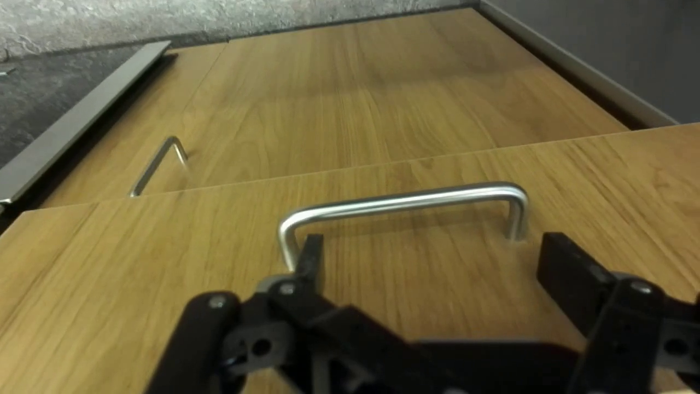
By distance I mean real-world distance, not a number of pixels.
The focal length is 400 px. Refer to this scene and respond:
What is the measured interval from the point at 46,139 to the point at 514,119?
1.582 feet

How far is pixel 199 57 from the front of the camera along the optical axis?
701 mm

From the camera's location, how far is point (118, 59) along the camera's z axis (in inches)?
26.52

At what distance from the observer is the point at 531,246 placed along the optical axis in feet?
0.627

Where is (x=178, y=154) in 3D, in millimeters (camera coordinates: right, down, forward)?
(-170, -43, 395)

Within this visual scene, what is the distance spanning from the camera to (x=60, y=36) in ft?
2.920

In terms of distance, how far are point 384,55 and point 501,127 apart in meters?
0.267

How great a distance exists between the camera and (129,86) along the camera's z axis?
57.3cm

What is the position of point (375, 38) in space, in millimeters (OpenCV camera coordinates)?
(41, -264, 663)

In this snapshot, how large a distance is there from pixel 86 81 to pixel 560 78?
643 millimetres

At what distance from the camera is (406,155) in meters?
0.360

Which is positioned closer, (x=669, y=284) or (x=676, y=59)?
(x=669, y=284)

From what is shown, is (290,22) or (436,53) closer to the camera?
(436,53)

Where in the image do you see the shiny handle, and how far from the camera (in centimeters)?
[405, 203], 17.6 centimeters

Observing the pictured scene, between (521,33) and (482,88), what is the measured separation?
0.177 metres

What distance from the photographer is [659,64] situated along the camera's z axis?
407 mm

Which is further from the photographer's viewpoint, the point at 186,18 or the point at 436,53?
the point at 186,18

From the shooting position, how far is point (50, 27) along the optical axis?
87.7cm

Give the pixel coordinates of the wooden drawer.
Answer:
(163,262)
